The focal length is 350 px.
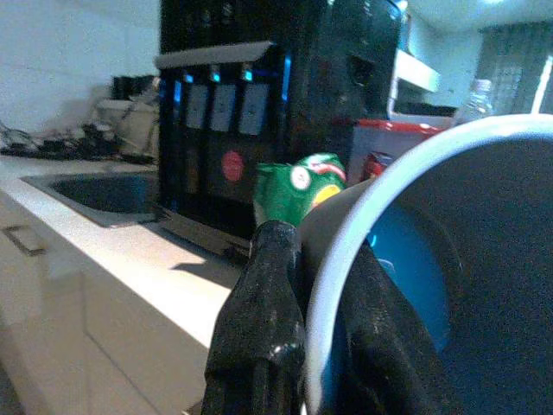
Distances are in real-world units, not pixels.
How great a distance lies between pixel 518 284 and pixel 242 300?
0.097 meters

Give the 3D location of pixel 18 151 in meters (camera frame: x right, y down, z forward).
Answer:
(-0.811, -0.169, 1.092)

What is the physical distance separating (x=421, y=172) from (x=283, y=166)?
300mm

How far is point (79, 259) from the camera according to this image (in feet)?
1.644

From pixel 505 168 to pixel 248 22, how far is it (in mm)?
421

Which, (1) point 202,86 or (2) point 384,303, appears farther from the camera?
(1) point 202,86

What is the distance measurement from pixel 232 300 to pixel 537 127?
6.5cm

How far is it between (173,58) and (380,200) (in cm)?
53.2

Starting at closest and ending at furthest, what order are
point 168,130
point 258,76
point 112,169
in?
point 258,76, point 168,130, point 112,169

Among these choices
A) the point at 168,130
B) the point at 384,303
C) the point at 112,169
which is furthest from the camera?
the point at 112,169

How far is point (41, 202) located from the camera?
26.85 inches

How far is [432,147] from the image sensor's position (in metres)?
0.064

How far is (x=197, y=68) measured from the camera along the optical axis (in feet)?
1.713

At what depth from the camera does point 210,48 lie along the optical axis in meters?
0.459

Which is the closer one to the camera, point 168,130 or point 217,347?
point 217,347

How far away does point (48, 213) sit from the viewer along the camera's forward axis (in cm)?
62.0

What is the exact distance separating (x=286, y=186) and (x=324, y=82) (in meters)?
0.173

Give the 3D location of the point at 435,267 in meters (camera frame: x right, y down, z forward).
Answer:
(0.057, 0.022, 0.127)

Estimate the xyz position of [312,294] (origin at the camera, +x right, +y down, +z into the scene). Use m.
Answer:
(0.006, 0.016, 0.063)

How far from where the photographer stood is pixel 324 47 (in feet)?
1.414

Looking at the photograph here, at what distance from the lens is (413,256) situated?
12.5 cm

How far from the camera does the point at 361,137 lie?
52.1 cm

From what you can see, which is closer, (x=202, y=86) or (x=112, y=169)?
(x=202, y=86)
